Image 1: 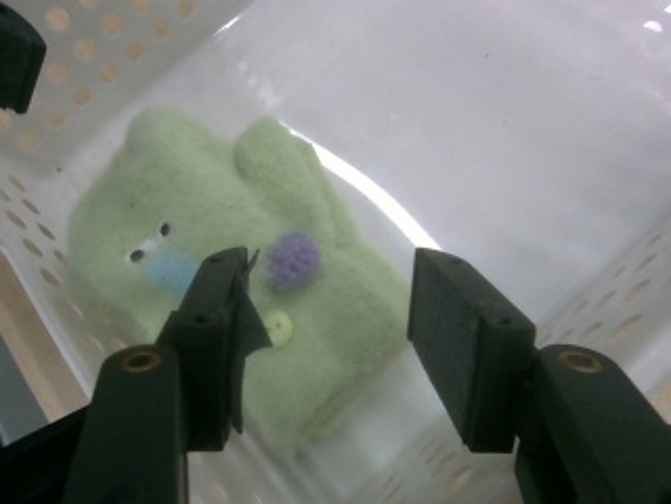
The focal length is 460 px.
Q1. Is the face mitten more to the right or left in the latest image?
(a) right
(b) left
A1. (b)

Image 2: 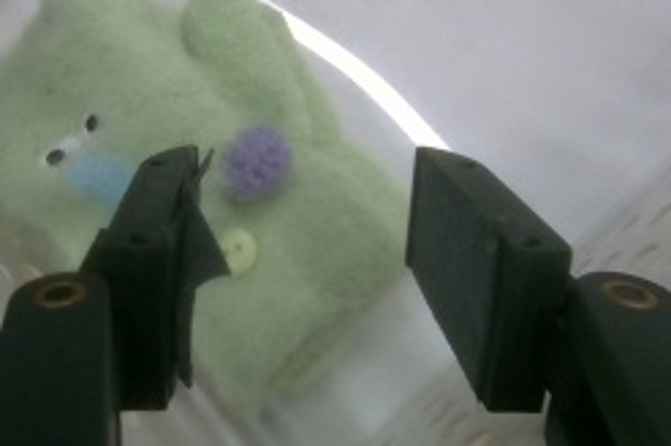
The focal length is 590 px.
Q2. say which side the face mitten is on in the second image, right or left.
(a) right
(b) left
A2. (b)

